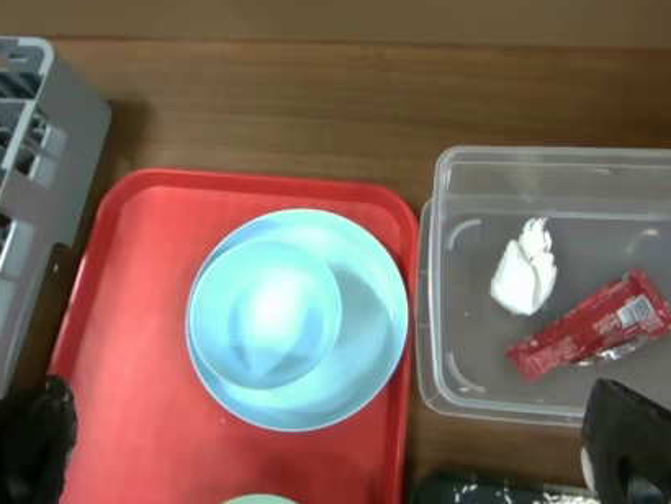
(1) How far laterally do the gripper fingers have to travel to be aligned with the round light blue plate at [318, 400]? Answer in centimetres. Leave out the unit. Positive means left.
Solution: +1.0
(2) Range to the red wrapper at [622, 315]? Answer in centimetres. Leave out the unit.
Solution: 41.6
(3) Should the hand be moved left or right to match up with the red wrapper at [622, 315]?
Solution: right
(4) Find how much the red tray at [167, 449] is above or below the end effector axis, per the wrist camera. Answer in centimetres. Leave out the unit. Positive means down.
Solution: +28.2
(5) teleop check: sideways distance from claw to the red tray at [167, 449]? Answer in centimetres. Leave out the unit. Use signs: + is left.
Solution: +13.1
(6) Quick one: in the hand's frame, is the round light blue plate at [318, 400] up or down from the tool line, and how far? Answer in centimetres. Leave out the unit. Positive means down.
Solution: +24.5
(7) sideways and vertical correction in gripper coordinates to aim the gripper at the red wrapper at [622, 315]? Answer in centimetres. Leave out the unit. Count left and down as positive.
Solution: [-22.9, +17.8]
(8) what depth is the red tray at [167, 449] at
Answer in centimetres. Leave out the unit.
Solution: 42.5
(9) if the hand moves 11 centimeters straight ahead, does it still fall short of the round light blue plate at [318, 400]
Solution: Yes
